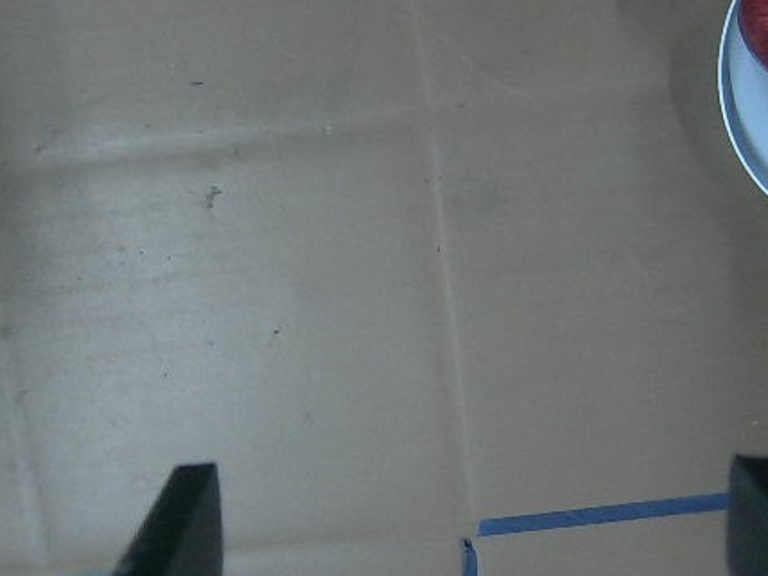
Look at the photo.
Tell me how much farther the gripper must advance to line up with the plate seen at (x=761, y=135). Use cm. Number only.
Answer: 28.4
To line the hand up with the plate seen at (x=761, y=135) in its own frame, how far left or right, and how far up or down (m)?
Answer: right 0.174 and up 0.055
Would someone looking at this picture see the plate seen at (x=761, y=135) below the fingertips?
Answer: no
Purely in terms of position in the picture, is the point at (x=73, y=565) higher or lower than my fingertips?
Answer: lower
